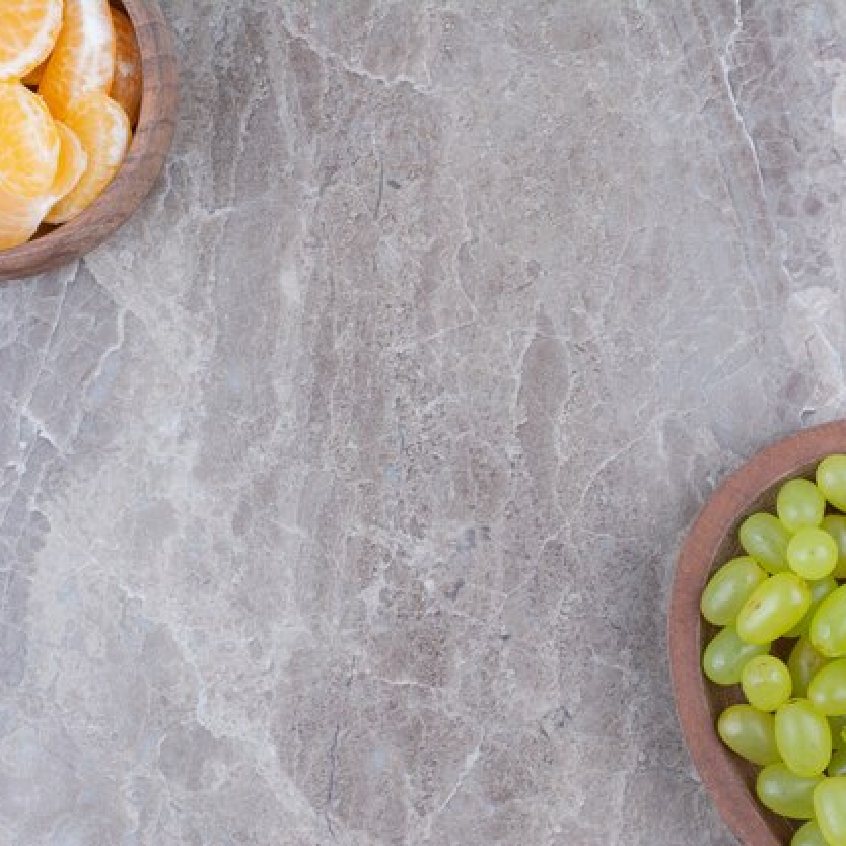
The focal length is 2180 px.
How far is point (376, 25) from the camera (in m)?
0.660
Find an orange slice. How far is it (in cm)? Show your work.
Location: (98, 149)
Edges: (69, 220), (110, 98)
Span in pixels = √((110 - 69)² + (220 - 98)²) = 129 px
True span ≈ 3.6 cm
Depth = focal length · true span / span in pixels = 2180 · 3.6 / 129 = 60.8 cm
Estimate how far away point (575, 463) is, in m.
0.647
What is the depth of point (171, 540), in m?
0.650
